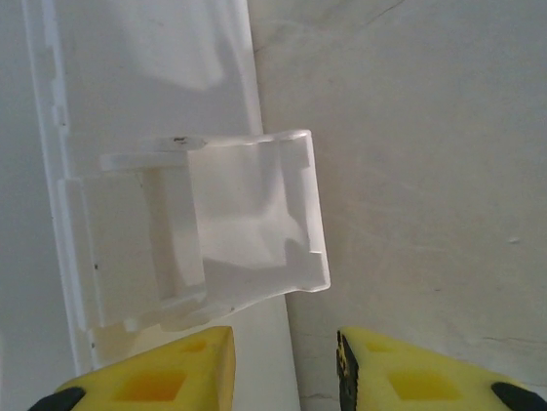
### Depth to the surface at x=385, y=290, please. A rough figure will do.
11 cm.

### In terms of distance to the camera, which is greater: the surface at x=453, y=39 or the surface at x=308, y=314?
The surface at x=308, y=314.

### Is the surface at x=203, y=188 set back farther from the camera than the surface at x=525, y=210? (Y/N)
Y.

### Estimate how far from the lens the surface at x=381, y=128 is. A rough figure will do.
11 cm.

